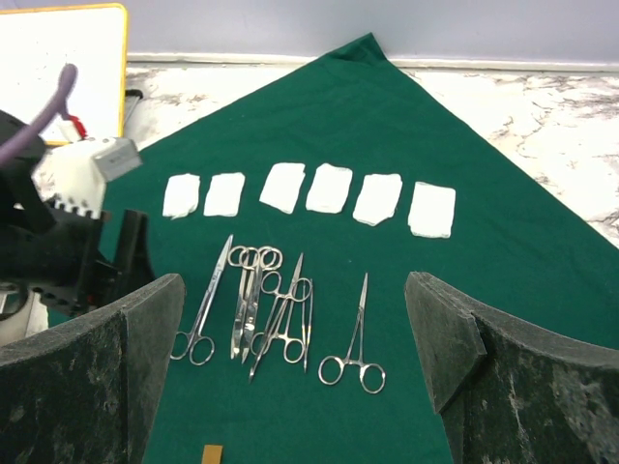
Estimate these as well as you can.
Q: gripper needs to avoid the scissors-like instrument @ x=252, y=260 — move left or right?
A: right
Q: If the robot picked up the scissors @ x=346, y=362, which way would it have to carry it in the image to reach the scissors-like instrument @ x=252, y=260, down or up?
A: up
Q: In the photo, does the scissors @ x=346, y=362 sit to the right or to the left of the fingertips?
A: right
